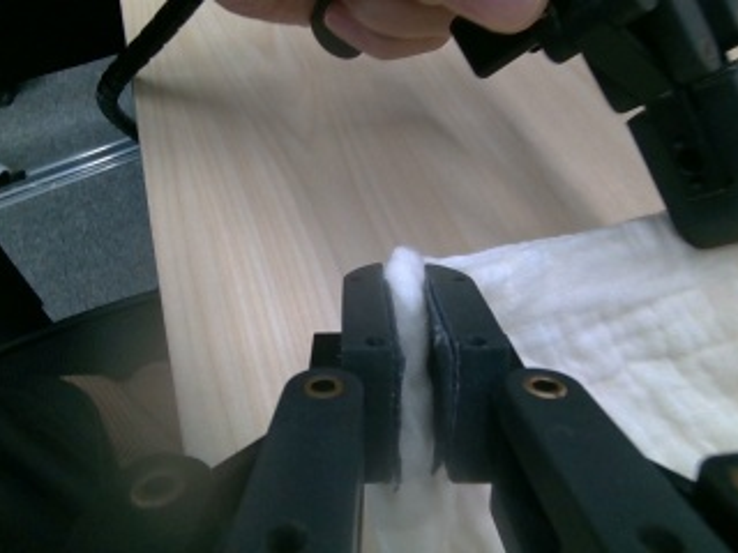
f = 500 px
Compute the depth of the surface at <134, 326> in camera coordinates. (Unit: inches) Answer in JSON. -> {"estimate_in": 13.9}
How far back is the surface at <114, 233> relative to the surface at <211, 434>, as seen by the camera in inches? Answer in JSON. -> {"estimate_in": 36.5}
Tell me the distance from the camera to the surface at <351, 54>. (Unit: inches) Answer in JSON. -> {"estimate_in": 7.5}
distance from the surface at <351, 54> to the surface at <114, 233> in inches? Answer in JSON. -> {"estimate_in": 41.2}
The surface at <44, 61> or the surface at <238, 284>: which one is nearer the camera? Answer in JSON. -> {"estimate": "surface at <238, 284>"}
